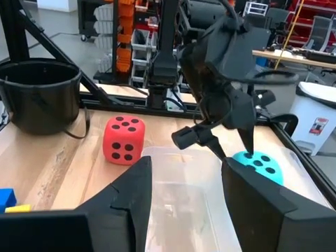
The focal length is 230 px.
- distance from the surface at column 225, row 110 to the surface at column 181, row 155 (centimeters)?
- 21.6 cm
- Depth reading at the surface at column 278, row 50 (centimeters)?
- 227.7 cm
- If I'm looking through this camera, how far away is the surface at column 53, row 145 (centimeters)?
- 49.0 cm
